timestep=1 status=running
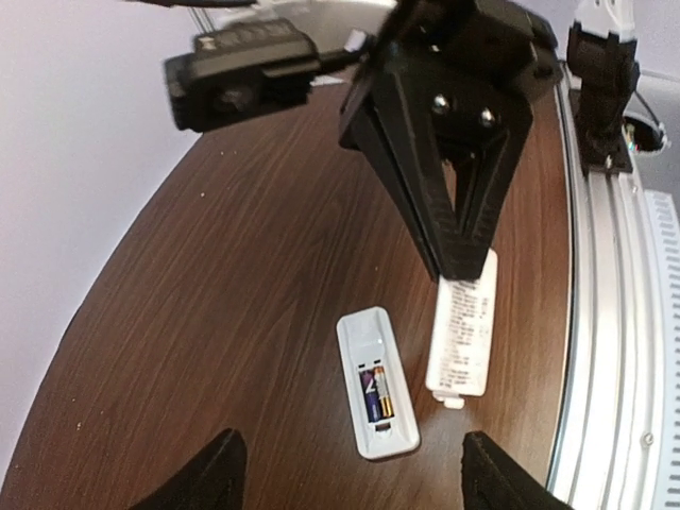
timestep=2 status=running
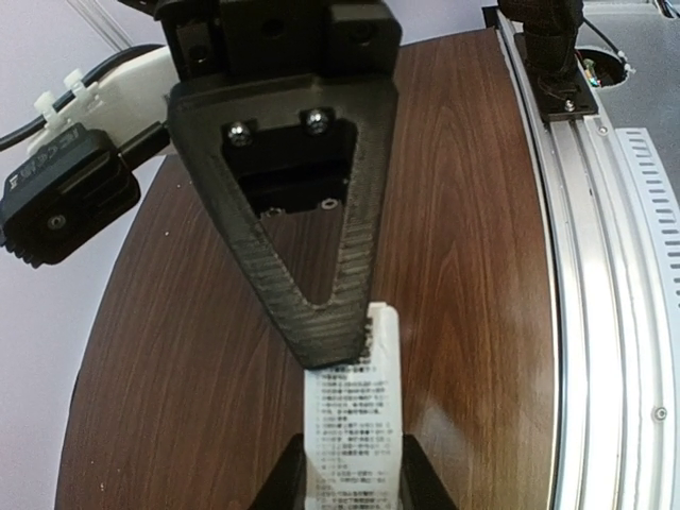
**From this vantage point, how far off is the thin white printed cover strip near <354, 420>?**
Roughly 81 millimeters

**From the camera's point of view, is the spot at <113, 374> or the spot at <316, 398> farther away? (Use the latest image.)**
The spot at <113, 374>

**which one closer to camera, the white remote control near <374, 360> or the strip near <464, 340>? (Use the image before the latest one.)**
The strip

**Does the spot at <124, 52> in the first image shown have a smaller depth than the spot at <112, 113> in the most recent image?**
No

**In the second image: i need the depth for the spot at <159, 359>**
Roughly 412 millimeters

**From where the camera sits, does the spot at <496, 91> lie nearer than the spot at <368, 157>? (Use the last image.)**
No

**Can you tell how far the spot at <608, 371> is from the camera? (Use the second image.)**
Roughly 209 millimeters

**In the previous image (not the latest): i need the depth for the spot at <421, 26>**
Roughly 106 millimeters

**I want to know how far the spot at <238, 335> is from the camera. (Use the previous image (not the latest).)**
Roughly 374 millimeters

